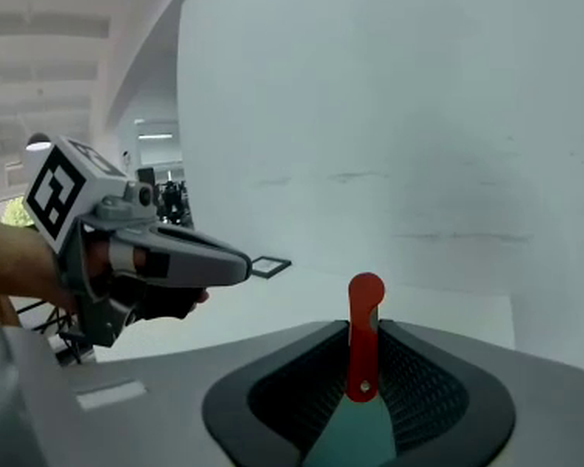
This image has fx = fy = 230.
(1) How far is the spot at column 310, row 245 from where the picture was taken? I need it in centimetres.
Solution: About 71.1 cm
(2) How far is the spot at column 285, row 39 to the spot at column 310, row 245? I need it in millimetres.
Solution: About 616 mm
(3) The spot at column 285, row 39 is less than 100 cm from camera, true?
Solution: Yes
